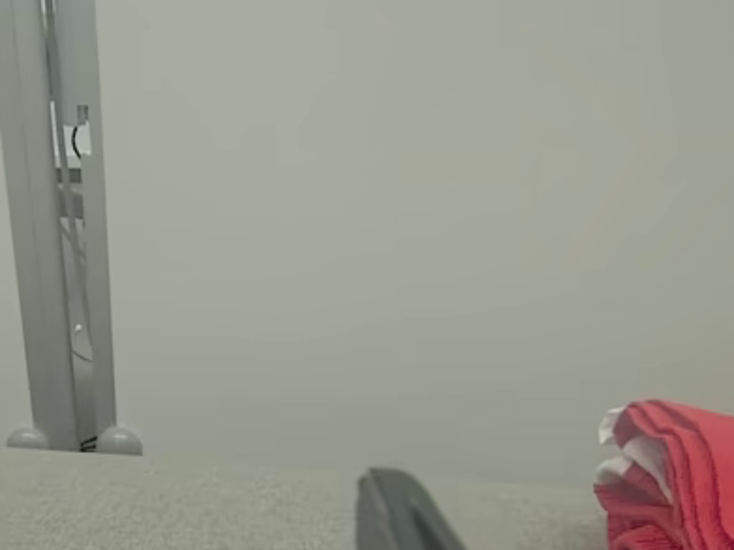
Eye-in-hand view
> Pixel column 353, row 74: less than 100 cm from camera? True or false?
true
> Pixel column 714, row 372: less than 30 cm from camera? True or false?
false
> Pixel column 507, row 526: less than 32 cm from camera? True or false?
false
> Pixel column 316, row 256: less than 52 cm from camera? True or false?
false
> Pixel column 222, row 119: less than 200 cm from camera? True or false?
true
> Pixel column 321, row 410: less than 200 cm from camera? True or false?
true
